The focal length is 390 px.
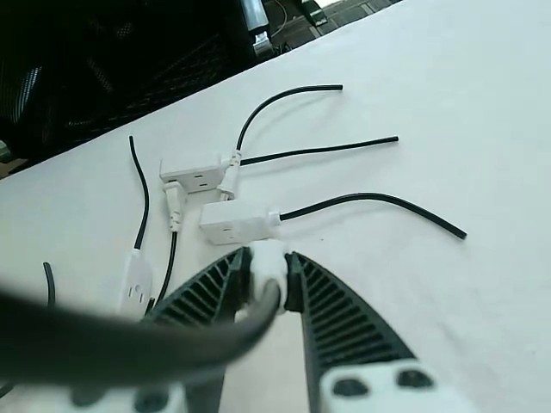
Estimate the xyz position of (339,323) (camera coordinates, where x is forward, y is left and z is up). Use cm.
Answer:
(9.5, -1.3, -2.9)

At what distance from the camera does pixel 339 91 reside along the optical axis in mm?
343

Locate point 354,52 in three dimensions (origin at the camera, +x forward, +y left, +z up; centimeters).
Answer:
(36.5, -6.5, 14.5)

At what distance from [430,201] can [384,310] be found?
3.22 inches

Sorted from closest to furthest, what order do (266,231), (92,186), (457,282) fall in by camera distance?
(457,282) < (266,231) < (92,186)

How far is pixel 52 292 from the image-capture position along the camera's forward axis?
30.6 cm

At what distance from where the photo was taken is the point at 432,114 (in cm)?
30.3

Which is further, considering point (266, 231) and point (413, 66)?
point (413, 66)

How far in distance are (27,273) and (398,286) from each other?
298 millimetres

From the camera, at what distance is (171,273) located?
0.287m

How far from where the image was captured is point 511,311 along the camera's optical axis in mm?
215

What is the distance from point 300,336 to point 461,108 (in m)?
0.208

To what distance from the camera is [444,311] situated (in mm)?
224

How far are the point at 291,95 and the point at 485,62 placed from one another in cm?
16.3

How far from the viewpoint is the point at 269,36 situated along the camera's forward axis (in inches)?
22.77

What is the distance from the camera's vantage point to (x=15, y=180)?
1.317ft

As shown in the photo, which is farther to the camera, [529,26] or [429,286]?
[529,26]

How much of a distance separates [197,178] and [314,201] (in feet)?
0.312

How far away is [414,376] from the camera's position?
0.077 m

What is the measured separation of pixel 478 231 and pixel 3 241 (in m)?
0.394

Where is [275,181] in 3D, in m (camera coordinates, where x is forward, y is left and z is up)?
(0.308, 0.008, 0.020)

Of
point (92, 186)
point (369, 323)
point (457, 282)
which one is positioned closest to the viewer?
point (369, 323)

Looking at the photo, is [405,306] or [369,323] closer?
[369,323]
